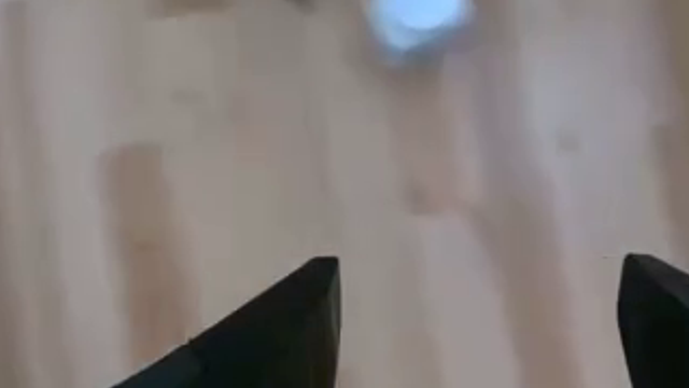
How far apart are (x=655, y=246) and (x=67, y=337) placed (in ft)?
1.16

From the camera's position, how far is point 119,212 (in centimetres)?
43.0

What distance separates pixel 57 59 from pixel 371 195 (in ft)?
0.67

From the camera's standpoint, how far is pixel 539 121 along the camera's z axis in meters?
0.42

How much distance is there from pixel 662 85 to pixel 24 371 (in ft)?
1.37

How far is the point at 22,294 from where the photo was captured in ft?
1.42

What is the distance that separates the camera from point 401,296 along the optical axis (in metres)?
0.42

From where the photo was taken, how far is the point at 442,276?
41.7 centimetres

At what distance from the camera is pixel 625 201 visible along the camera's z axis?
411mm

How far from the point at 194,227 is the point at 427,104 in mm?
157

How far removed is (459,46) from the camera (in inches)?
16.53

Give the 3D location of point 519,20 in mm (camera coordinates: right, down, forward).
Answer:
(108, -107, 418)

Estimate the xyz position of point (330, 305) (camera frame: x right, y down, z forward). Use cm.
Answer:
(-0.2, 1.5, 9.4)

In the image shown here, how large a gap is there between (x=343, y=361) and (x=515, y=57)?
0.688ft

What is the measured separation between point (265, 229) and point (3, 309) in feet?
0.53

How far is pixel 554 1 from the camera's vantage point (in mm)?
417

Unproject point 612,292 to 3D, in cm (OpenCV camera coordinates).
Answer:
(16.2, 5.9, 41.0)

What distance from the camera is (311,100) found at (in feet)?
1.39
